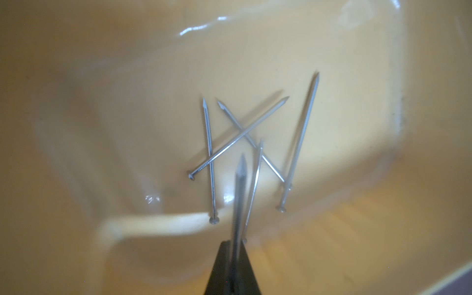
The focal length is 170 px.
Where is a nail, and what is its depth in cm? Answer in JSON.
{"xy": [281, 102], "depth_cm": 10.8}
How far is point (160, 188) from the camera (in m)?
0.105
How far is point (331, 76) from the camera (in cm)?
11.1
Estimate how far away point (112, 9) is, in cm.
7.5
